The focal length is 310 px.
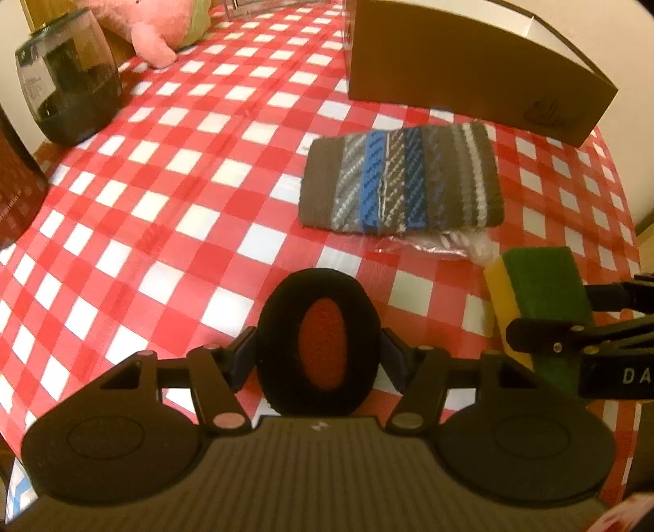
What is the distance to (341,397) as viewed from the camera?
0.14 meters

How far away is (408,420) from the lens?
60 mm

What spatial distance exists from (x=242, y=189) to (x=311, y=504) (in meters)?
0.23

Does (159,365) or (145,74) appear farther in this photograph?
(145,74)

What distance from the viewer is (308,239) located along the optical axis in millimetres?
213

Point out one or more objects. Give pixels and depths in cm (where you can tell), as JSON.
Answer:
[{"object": "striped knit cloth", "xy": [403, 184], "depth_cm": 19.6}, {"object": "dark glass jar", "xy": [69, 98]}]

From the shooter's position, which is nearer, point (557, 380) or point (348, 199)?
point (557, 380)

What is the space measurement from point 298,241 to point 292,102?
16.6cm

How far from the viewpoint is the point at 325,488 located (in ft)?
0.14

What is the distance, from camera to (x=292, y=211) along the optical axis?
224 mm

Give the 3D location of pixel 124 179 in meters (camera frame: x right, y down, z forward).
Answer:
(-0.184, -0.076, 0.239)

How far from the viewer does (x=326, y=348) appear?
0.14 meters

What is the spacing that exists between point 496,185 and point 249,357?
187 mm

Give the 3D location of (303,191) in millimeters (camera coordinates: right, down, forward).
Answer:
(-10, -48, 210)

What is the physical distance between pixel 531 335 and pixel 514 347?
0.01 metres

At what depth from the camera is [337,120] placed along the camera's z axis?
0.27 metres

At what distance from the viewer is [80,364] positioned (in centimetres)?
15.9

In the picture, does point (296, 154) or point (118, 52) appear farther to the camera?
point (118, 52)
